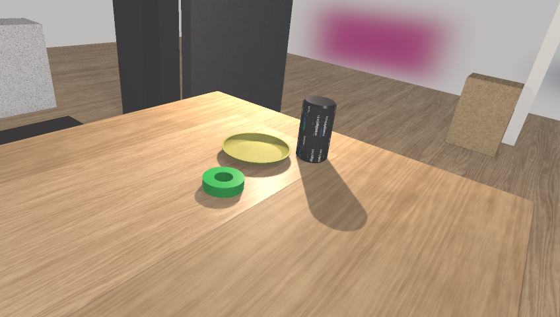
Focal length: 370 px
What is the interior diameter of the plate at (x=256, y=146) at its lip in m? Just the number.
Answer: 0.133
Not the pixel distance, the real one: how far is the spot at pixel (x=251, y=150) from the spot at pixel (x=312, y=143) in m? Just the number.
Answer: 0.127
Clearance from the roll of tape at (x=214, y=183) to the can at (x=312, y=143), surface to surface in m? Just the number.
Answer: 0.152
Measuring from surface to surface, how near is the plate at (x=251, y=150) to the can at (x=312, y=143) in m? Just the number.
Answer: 0.012
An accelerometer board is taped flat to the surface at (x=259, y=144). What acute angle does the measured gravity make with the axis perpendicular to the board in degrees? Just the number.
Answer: 1
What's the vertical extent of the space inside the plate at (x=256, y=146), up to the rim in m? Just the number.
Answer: 0.013
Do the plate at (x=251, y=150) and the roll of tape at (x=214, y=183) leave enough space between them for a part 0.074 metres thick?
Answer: nope
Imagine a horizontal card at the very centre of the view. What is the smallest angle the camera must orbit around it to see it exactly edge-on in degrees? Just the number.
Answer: 27
